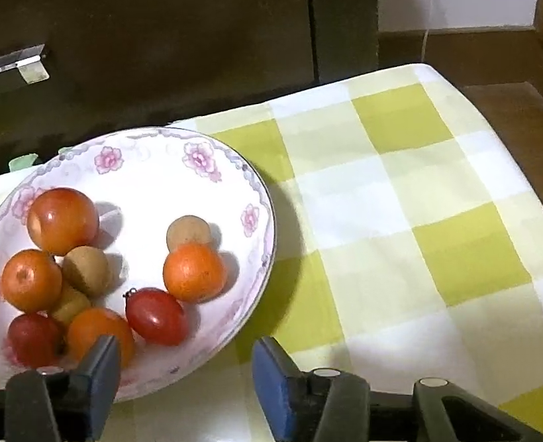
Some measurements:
In camera coordinates, the tablecloth at column 411, row 237 has a depth of 10.9 inches.
In camera coordinates, pixel column 486, row 33 has a depth of 30.1 inches.
Looking through the camera, pixel column 451, row 70 is about 32.1 inches away.
Looking through the camera, pixel column 499, row 153 is about 11.8 inches away.
Looking through the camera, pixel column 466, row 279 is about 10.0 inches away.
The distance between the lens and pixel column 107, row 295 is 10.5 inches.
